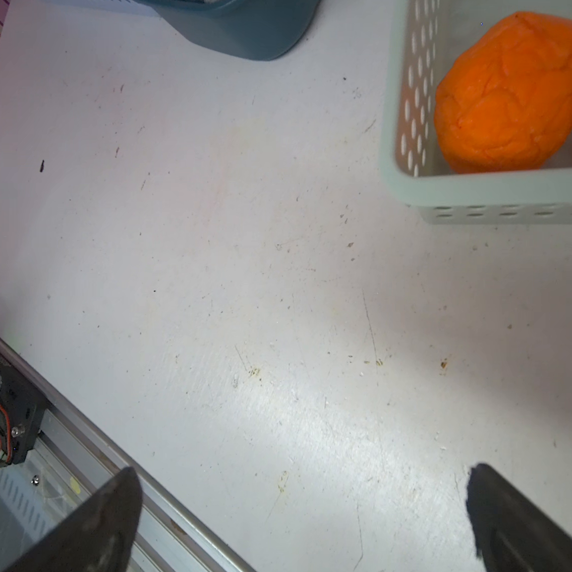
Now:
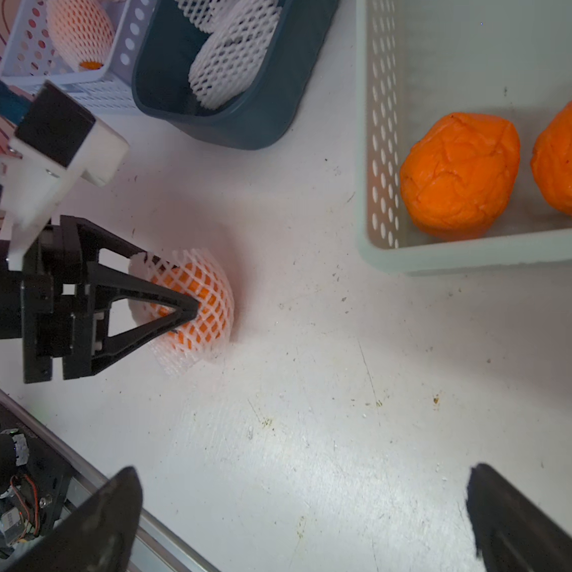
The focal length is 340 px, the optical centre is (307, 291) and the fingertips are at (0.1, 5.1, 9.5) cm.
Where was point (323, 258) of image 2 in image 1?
[331, 196]
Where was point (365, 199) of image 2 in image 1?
[396, 114]
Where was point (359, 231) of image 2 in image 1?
[384, 154]
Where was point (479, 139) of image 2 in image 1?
[548, 48]
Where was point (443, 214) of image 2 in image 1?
[488, 144]
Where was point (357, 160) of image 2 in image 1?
[390, 65]
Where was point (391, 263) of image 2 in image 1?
[417, 194]
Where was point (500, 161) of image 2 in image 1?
[571, 79]
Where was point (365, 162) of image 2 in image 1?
[401, 68]
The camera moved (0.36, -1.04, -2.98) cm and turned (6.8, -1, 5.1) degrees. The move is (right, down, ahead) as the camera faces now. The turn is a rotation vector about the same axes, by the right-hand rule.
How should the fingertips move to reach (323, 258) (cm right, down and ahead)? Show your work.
Same point in image 1: (331, 196)
Lens distortion: small, but non-square pixels can throw off triangulation
Estimated depth: about 27.7 cm
Right of the camera: about 1.3 cm
Down from the camera: about -2.5 cm
From the fingertips = (right, down, depth) - fingertips = (1.3, -2.5, 27.7) - (0.1, 5.1, 9.5) = (1.2, -7.6, 18.2) cm
Would the fingertips close on that exact spot? no
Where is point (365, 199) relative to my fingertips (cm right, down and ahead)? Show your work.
Same point in image 1: (396, 114)
Lens distortion: small
Without the rotation = (396, 114) rotated by (-6.8, 1, -5.1) degrees = (384, 155)
Parallax in y = 155 - 199 = -44 px
Pixels from centre = 155 - 291 = -136 px
Depth = (focal length * move down - pixels from centre * move ahead) / parallax = (340 * (-1.04) - (-136) * (-2.98)) / (-44) = (-353.6 - 405.28) / (-44) = -758.88 / (-44) = 17.2 cm
Right of the camera: about 2.9 cm
Down from the camera: about -4.3 cm
From the fingertips = (right, down, depth) - fingertips = (2.9, -4.3, 17.2) - (0.1, 5.1, 9.5) = (2.8, -9.4, 7.7) cm
Would the fingertips close on that exact spot? no
